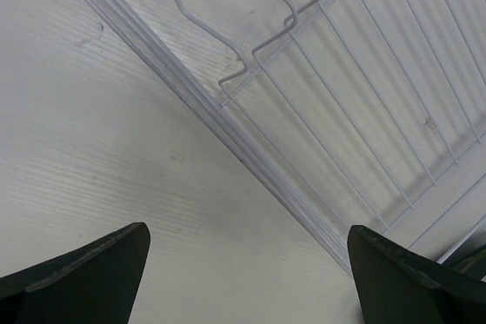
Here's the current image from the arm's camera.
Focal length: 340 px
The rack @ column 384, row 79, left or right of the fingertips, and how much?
From here, 4.4 in right.

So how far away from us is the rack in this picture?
11.6 in or so.

